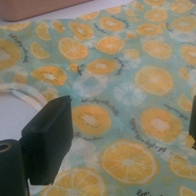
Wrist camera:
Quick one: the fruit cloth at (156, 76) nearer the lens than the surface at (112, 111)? Nope.
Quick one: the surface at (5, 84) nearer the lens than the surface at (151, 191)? Nope.
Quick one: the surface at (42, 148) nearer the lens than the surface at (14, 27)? Yep.
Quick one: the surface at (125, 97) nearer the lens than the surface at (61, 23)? Yep.
